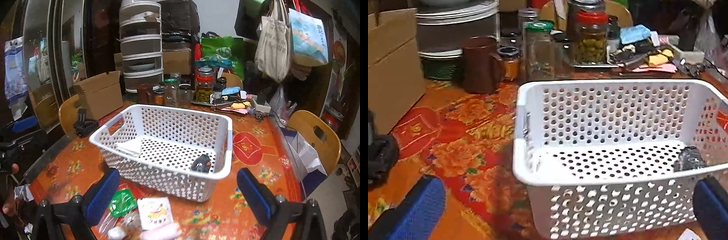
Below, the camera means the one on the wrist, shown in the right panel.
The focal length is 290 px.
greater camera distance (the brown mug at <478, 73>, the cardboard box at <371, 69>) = the brown mug
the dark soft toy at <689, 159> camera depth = 0.397 metres
